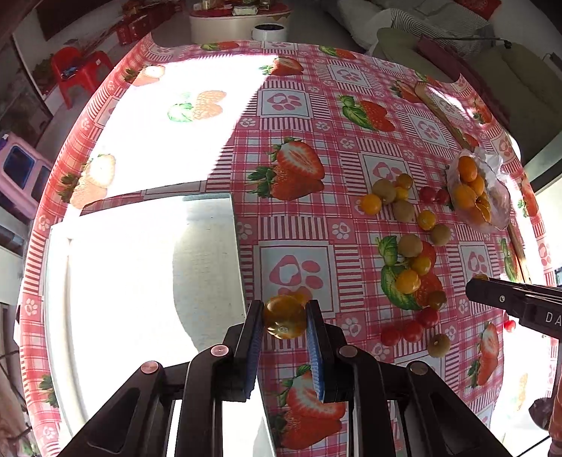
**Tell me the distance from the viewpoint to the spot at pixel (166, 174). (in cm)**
23.4 cm

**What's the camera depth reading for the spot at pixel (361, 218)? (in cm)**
23.3 cm

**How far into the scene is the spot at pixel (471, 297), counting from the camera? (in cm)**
14.7 cm

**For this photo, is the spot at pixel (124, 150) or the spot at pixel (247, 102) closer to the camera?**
the spot at pixel (124, 150)

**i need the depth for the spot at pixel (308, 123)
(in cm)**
28.2 cm

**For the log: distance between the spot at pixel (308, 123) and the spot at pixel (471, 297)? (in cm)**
27.2 cm

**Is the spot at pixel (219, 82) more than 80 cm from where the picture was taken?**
nope

